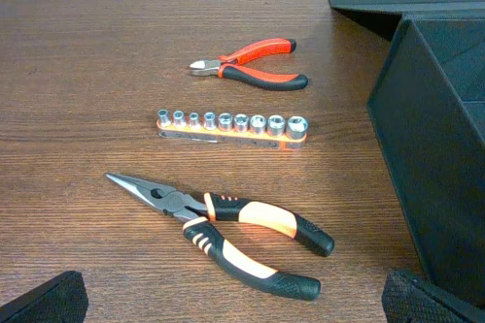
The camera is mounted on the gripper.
Question: Looking down the gripper's axis, how far ahead of the tips is the socket rail @ column 231, row 126? Use centimeters. Answer in JSON.
Answer: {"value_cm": 17.4}

Question: The socket rail @ column 231, row 126, left or right of the fingertips, and how much? Use centimeters. Answer in JSON. Positive means right.
Answer: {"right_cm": -0.4}

